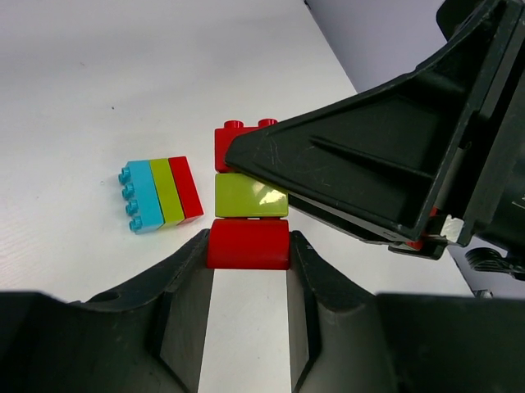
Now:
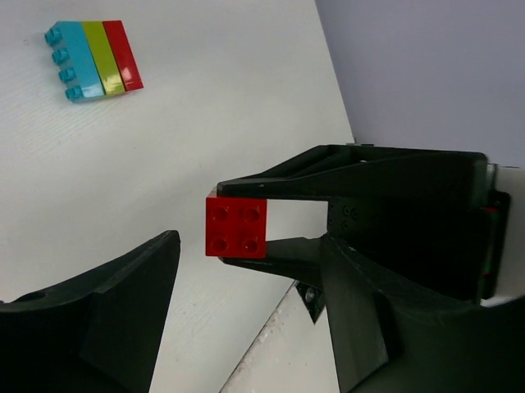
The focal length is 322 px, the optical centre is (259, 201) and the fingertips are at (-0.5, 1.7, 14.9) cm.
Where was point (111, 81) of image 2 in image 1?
[172, 210]
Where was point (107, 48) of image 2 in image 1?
[170, 181]
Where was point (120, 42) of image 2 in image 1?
[184, 175]
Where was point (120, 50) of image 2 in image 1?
[182, 181]
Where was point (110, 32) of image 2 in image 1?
[174, 167]
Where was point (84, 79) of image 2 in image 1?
[145, 209]
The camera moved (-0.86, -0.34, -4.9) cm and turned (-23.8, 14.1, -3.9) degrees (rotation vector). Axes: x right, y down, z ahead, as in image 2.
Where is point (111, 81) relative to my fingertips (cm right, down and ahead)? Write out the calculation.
Match in image 1: (172, 210)
Lens distortion: small
Without the rotation = (172, 210) rotated by (23.8, -14.1, 3.9) degrees = (70, 51)
Parallax in x = 70 - 111 = -41 px
Pixels from centre = 70 - 259 = -189 px
Depth = (focal length × move right - pixels from centre × move ahead) / parallax = (322 × (-0.86) - (-189) × (-4.9)) / (-41) = (-276.92 - 926.1) / (-41) = -1203.02 / (-41) = 29.3 cm
Right of the camera ≈ -13.6 cm
Down from the camera ≈ -11.1 cm
Offset = (right, down, depth) - fingertips = (-13.6, -11.1, 29.3) - (-0.5, 1.7, 14.9) = (-13.1, -12.8, 14.4) cm
Is that point where the fingertips would close? no
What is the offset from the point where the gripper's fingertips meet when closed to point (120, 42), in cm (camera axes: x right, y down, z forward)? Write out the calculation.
Match in image 1: (184, 175)
Lens distortion: small
Without the rotation = (184, 175) rotated by (23.8, -14.1, 3.9) degrees = (81, 5)
Parallax in x = 81 - 120 = -39 px
Pixels from centre = 81 - 259 = -178 px
Depth = (focal length × move right - pixels from centre × move ahead) / parallax = (322 × (-0.86) - (-178) × (-4.9)) / (-39) = (-276.92 - 872.2) / (-39) = -1149.12 / (-39) = 29.5 cm
Right of the camera ≈ -12.9 cm
Down from the camera ≈ -14.8 cm
Offset = (right, down, depth) - fingertips = (-12.9, -14.8, 29.5) - (-0.5, 1.7, 14.9) = (-12.4, -16.5, 14.6) cm
Is that point where the fingertips would close? no
